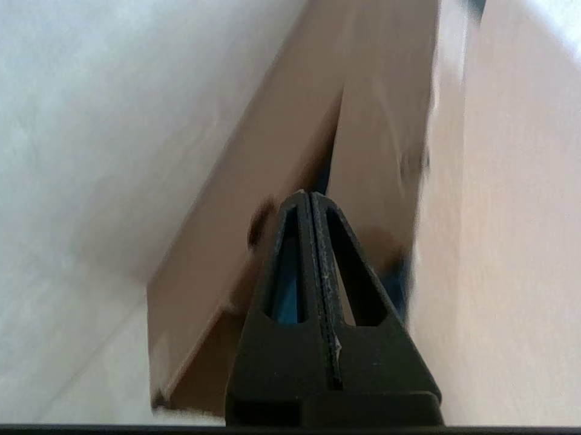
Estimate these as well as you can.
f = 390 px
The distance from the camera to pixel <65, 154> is 27 cm.
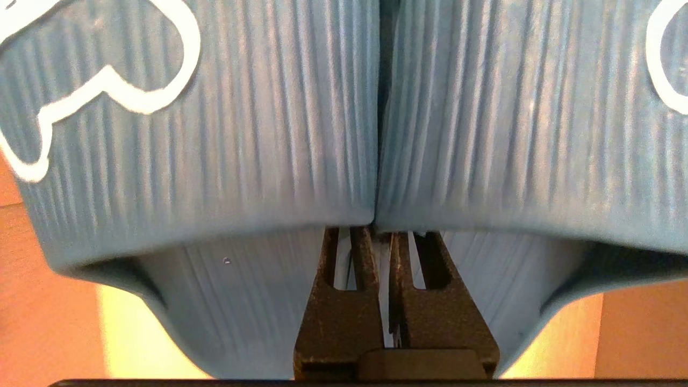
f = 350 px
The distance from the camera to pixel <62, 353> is 25 cm.
